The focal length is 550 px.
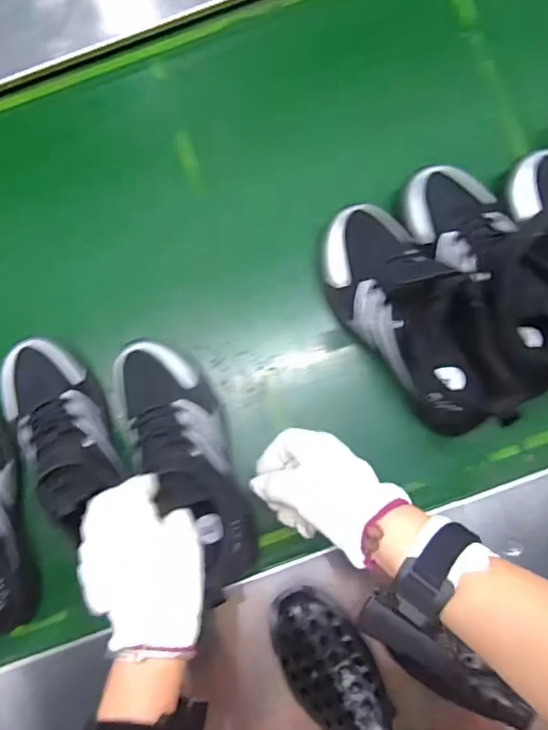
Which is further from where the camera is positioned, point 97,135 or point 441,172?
point 97,135

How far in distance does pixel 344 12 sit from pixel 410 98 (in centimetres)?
12.6

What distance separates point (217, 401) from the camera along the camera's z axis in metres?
0.58

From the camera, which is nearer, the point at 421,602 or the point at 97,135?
the point at 421,602

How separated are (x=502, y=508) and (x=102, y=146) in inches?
23.15

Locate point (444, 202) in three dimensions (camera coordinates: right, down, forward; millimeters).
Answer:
(165, -157, 563)

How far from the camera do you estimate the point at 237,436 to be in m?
0.58

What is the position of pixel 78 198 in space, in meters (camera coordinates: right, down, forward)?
(-0.231, -0.195, 0.648)

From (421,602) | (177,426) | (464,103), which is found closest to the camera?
(421,602)

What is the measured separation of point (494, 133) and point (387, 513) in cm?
44.5

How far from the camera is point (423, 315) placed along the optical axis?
0.48m

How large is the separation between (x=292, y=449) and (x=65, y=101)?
18.09 inches

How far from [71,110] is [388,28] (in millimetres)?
365

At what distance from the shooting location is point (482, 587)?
0.34 metres

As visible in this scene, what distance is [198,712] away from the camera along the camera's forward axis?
40.6 centimetres

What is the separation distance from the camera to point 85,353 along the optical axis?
678 millimetres

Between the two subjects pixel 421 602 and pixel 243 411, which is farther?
pixel 243 411

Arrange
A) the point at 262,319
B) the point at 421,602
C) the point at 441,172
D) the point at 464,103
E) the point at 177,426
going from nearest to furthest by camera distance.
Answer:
the point at 421,602 < the point at 177,426 < the point at 441,172 < the point at 464,103 < the point at 262,319

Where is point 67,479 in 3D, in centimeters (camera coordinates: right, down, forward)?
(-18.0, 10.0, 45.8)

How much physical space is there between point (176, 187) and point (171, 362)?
26.7 centimetres

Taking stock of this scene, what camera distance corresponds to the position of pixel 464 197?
57.0 centimetres

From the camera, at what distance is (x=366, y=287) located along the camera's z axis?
544 millimetres

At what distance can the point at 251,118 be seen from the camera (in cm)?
68.2
